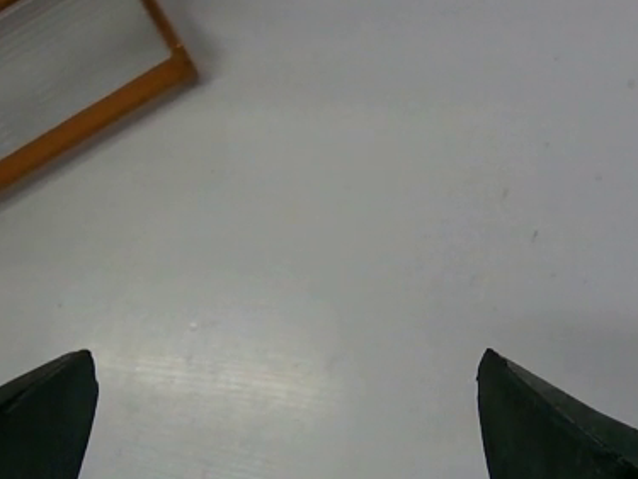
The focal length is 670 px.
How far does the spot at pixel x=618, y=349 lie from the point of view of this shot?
413 millimetres
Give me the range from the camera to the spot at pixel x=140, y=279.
490 millimetres
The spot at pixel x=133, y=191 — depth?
520 millimetres
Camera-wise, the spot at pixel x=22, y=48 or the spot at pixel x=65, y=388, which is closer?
the spot at pixel x=65, y=388
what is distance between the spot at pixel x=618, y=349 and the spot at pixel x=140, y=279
329 millimetres
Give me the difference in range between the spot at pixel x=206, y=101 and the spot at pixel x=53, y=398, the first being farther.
413 millimetres
